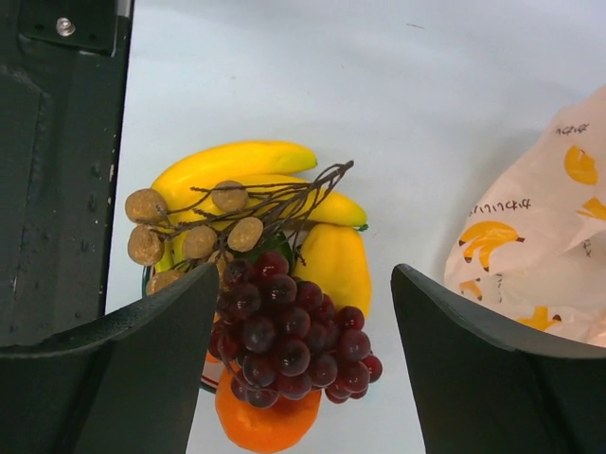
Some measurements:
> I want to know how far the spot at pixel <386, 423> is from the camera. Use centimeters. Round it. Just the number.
37
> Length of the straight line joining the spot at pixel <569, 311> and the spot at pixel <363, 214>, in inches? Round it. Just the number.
7
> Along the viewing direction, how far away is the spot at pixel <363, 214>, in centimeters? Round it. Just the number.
32
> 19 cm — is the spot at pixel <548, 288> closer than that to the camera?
No.
